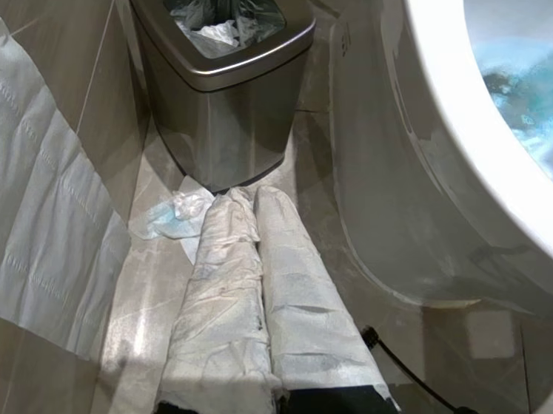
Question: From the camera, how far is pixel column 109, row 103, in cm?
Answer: approximately 60.3 centimetres

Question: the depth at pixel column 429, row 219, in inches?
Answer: approximately 21.7 inches

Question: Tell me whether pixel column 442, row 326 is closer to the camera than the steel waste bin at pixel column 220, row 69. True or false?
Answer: false

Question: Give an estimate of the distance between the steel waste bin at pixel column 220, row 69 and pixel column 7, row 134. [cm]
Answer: approximately 37.3 centimetres

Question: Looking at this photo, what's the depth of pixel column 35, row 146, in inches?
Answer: approximately 8.0 inches

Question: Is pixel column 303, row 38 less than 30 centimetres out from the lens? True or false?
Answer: false

